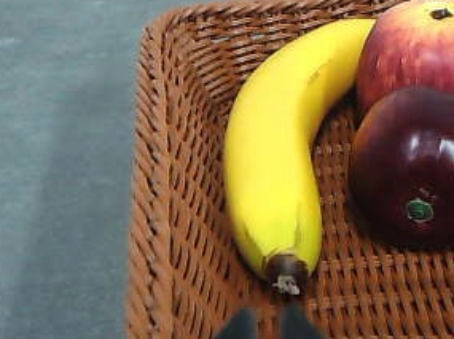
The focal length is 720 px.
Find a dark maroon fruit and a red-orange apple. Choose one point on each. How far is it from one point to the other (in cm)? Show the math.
Dark maroon fruit: pixel (427, 163), depth ≈ 26.9 cm
Red-orange apple: pixel (438, 43), depth ≈ 31.7 cm
Difference in the image plane ≈ 5.4 cm
Depth difference = 31.7 - 26.9 = 4.8 cm
Straight-line distance = sqrt(difference in the image plane^2 + depth difference^2) = sqrt(5.4^2 + 4.8^2) = 7.2 cm
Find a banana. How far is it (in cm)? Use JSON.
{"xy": [282, 102], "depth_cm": 32.3}
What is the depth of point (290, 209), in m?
0.26
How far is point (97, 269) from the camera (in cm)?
30.9
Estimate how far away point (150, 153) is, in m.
0.27
